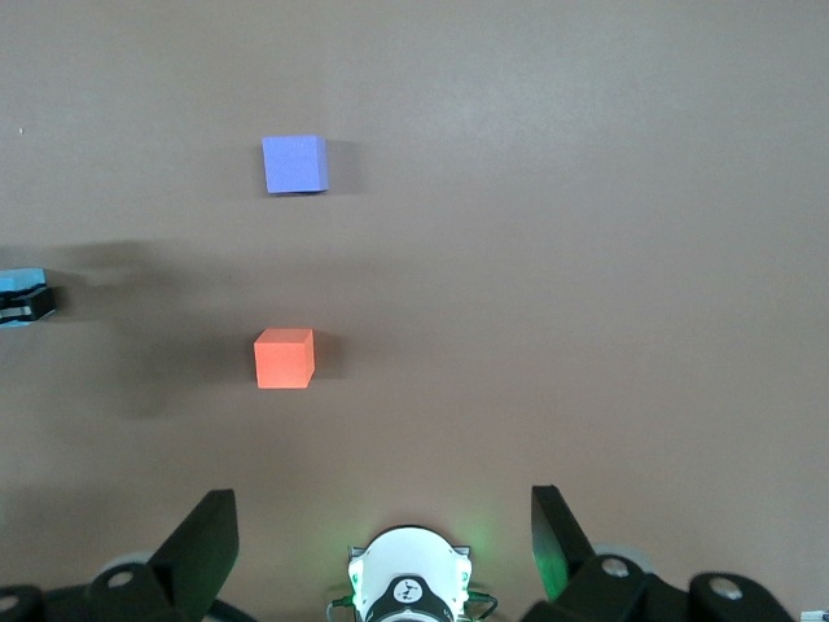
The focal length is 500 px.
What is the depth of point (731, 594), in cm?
9.2
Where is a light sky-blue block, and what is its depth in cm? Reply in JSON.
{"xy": [18, 279], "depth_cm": 60.0}
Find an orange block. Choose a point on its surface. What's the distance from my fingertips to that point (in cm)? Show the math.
Where the fingertips would meet: pixel (384, 495), depth ≈ 16.4 cm
Orange block: pixel (283, 350), depth ≈ 62.0 cm
Ahead = object depth - fingertip depth = 62.0 - 16.4 = 45.6 cm
Right of the fingertips ≈ -15.6 cm
Down from the fingertips ≈ -1.3 cm
Straight-line distance = sqrt(ahead^2 + right^2 + down^2) = sqrt(45.6^2 + (-15.6)^2 + (-1.3)^2) = 48.2 cm
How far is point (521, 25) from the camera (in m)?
0.568
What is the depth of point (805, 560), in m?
0.771
